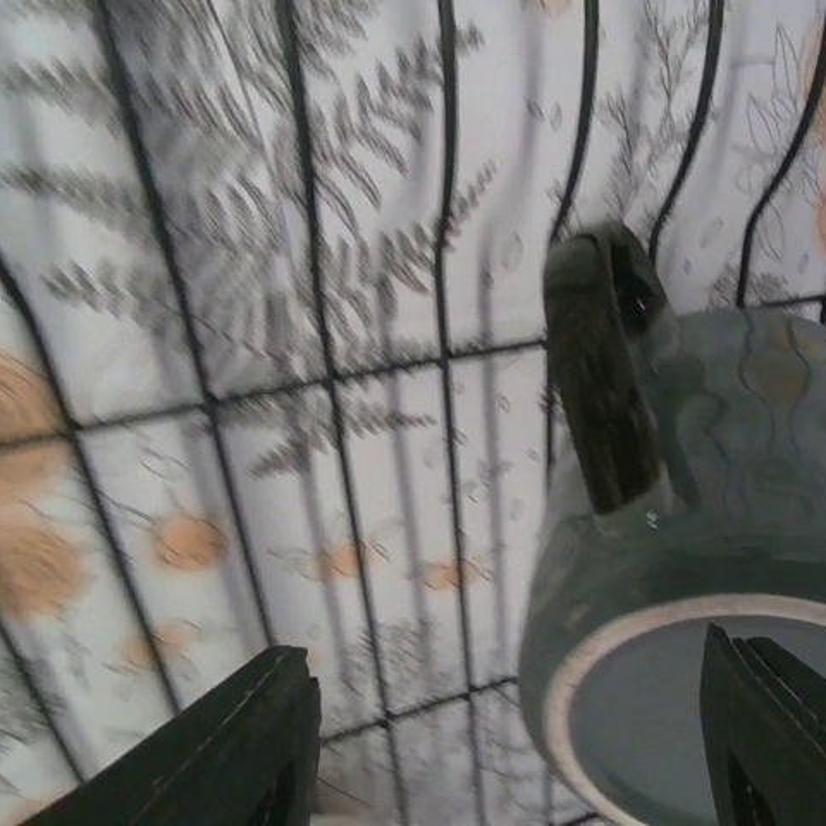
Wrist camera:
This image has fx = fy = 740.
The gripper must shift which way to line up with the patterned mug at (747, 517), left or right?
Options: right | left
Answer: right
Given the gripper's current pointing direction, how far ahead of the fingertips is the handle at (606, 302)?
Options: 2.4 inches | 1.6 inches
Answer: 2.4 inches
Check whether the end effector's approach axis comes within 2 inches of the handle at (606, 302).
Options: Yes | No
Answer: Yes
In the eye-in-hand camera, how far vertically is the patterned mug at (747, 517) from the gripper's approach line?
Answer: up by 0.1 inches
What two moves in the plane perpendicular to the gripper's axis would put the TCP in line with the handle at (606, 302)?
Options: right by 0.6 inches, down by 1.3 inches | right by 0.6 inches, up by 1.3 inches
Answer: right by 0.6 inches, up by 1.3 inches
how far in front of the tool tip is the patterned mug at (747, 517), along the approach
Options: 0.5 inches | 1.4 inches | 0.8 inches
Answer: 1.4 inches
